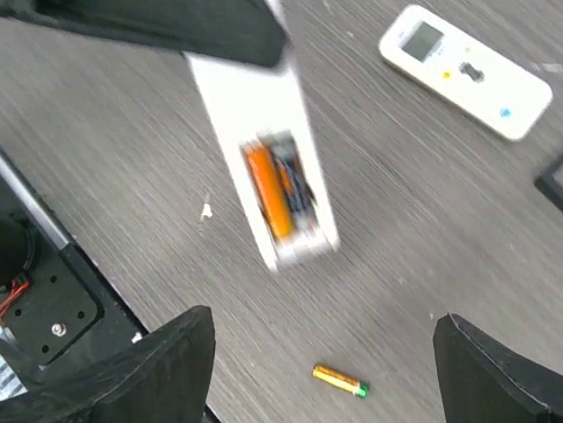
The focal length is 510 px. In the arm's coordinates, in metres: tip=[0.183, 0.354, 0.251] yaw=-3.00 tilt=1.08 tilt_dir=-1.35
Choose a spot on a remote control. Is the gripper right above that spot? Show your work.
Remote control: at (428, 49)
Where the gripper would land: (373, 348)
Error right in the image ≈ 0.046 m
Error up in the image ≈ 0.224 m
Image right, in the arm's axes = (cos(yaw), sin(yaw)) = (cos(-3.00), sin(-3.00)) = (-0.990, -0.141)
Image up, in the arm's axes = (-sin(yaw), cos(yaw)) = (0.141, -0.990)
Move = error right × image right + error up × image up = 0.046 × (-0.990, -0.141) + 0.224 × (0.141, -0.990) = (-0.014, -0.228) m
New position = tip + move = (0.183, 0.354) + (-0.014, -0.228) = (0.169, 0.126) m
Length of the move = √((-0.014)² + (-0.228)²) = 0.228 m
Lined up (within 0.02 m)? 0.228 ≥ 0.02, so no
